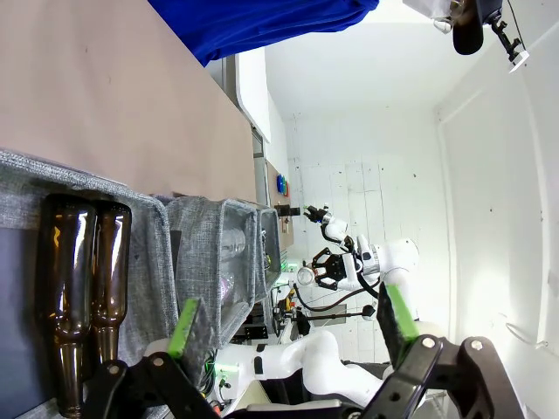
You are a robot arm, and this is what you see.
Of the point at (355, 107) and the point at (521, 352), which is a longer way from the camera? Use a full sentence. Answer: As for the point at (355, 107) and the point at (521, 352), the farther away is the point at (355, 107).
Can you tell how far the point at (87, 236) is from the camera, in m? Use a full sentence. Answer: The z-distance from the camera to the point at (87, 236) is 0.24 m.
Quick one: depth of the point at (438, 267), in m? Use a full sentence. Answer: The point at (438, 267) appears at a camera distance of 3.66 m.
